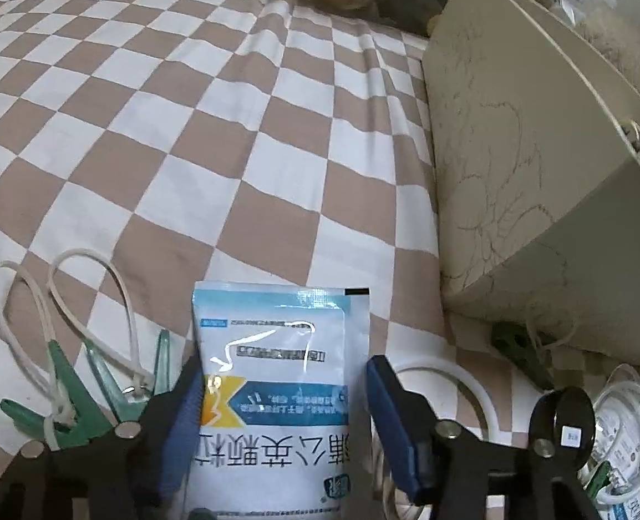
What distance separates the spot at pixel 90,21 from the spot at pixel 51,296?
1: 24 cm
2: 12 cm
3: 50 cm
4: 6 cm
1
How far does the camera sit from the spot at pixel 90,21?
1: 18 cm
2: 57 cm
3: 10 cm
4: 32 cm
1
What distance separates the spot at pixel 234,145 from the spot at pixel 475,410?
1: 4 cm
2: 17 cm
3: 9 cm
2
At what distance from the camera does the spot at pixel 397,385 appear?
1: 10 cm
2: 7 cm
1
